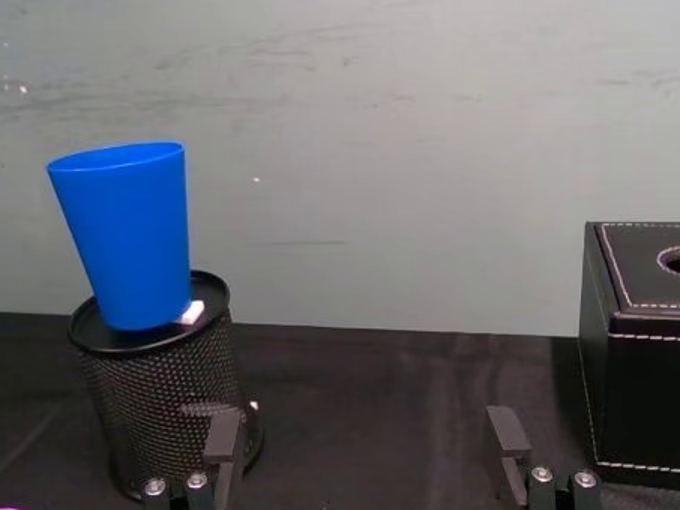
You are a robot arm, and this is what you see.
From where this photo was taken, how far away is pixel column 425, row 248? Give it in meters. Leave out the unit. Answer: 0.753
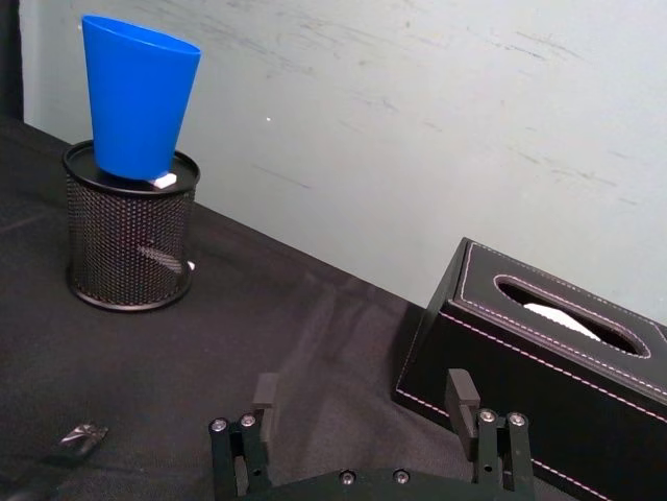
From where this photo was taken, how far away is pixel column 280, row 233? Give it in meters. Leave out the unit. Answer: 0.803
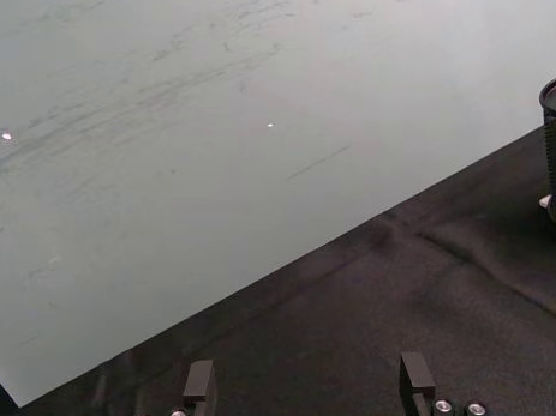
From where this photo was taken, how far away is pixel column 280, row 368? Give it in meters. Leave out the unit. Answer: 0.338
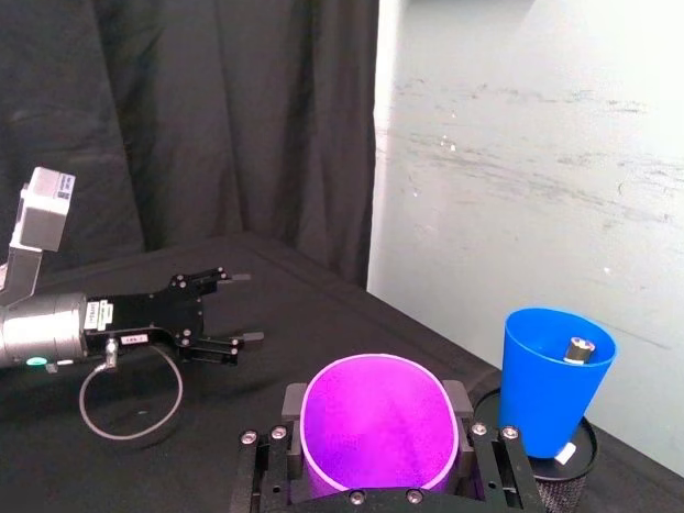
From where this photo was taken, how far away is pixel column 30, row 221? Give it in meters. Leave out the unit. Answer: 0.279
